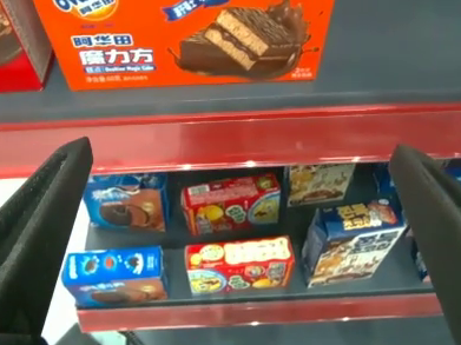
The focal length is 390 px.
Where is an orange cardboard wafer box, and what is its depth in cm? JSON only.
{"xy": [185, 19], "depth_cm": 22.9}
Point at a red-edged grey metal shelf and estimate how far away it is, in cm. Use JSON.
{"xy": [222, 137], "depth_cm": 26.8}
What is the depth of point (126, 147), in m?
0.274
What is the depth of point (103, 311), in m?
0.604
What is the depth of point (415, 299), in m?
0.596
